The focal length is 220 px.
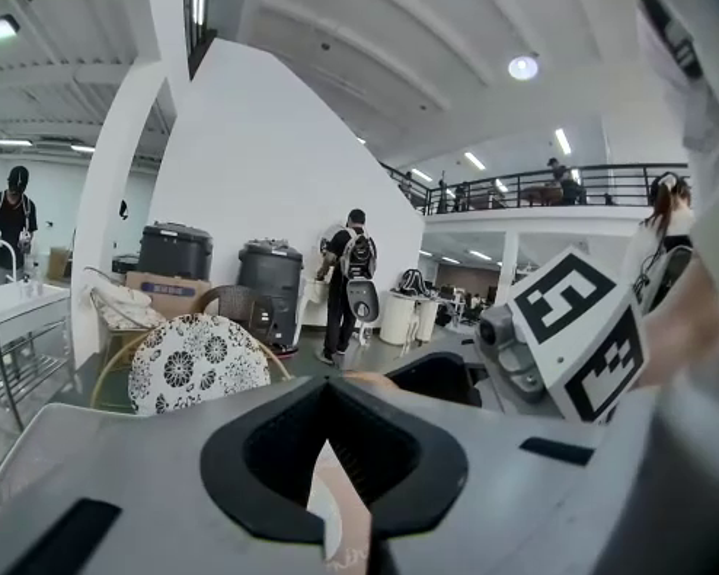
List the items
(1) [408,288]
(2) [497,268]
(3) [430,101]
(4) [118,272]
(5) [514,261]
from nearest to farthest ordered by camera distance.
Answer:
1. (4) [118,272]
2. (1) [408,288]
3. (5) [514,261]
4. (3) [430,101]
5. (2) [497,268]

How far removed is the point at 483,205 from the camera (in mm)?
4971

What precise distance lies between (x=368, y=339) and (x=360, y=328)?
0.267 meters

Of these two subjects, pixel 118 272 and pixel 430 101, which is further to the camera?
pixel 430 101

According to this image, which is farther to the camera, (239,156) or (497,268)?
(497,268)

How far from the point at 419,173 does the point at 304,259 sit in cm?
729.8

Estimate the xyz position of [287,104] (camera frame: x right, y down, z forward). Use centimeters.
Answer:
(-80.0, -225.6, 208.1)

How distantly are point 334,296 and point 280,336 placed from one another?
710 millimetres

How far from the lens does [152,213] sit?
1.501 metres

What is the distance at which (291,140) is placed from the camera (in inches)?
86.83

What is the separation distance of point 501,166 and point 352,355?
773.4 cm

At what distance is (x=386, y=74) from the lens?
406.0 cm

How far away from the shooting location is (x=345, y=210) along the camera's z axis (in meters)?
2.766

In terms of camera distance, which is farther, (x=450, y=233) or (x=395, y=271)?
(x=450, y=233)

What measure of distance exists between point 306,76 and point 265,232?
5.258 metres

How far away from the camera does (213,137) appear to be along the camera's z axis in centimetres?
170.5

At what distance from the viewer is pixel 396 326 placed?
311.3cm

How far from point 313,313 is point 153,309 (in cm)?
176.1

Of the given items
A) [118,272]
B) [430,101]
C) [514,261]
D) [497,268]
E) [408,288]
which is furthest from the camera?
[497,268]

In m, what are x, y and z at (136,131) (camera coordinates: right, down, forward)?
(-1.546, -1.120, 0.845)

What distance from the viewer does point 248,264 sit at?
1.590m

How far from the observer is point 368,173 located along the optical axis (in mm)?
2909

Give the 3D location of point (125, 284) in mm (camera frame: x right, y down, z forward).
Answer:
(-1473, 7, 932)
